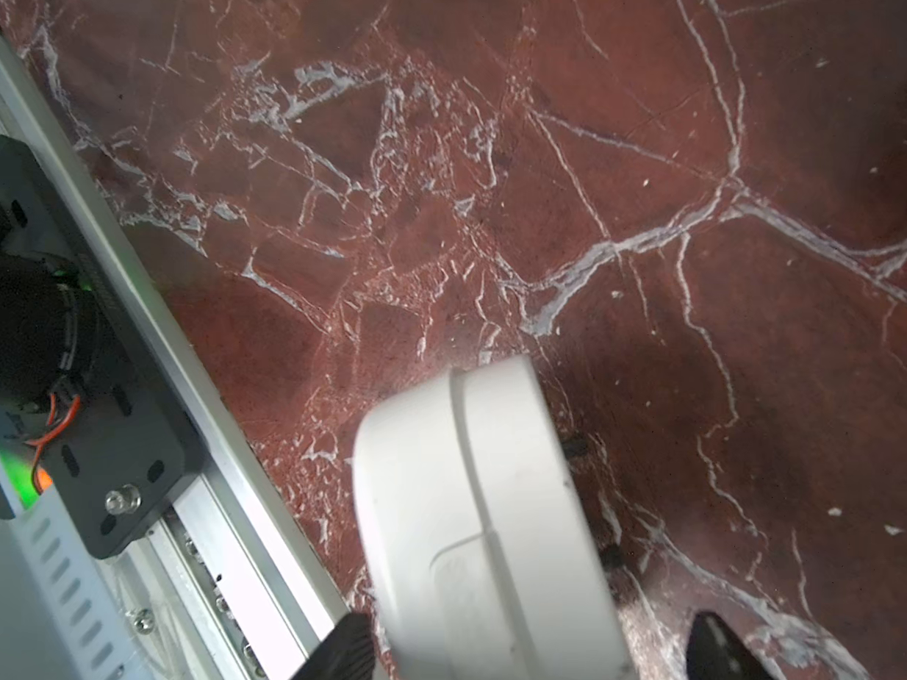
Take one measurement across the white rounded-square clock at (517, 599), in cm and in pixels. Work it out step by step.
Actual size: about 3.9 cm
Edges: (388, 643), (603, 571)
Apparent size = sqrt((603 - 388)^2 + (643 - 571)^2) = 227 px
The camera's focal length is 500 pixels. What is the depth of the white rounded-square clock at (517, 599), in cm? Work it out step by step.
Depth = focal length * actual size / apparent size = 500 * 3.9 / 227 = 8.6 cm
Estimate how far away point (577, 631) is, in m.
0.080
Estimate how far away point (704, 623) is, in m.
0.089
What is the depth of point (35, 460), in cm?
23.2
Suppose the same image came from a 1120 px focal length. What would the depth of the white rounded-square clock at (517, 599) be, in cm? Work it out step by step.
Depth = focal length * actual size / apparent size = 1120 * 3.9 / 227 = 19.2 cm
